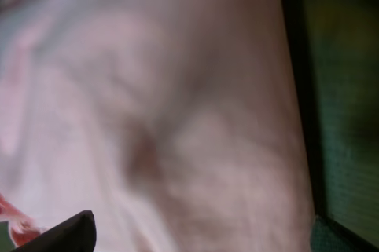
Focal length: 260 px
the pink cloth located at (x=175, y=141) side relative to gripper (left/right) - left
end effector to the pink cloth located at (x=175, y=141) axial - 0.047 meters
